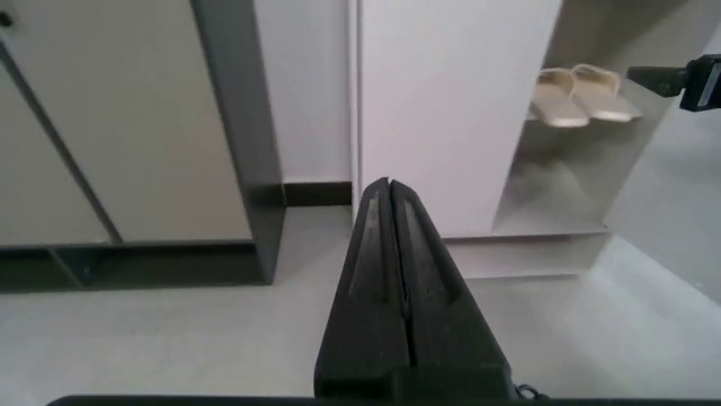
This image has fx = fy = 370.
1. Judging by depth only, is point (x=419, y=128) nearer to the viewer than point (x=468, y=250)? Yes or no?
yes
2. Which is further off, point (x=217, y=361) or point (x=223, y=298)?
point (x=223, y=298)
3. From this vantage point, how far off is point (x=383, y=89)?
about 20.0 inches
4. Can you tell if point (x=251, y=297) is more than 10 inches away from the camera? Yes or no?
yes
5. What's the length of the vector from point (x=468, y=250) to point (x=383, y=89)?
about 17.3 inches
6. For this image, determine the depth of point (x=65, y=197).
about 23.3 inches
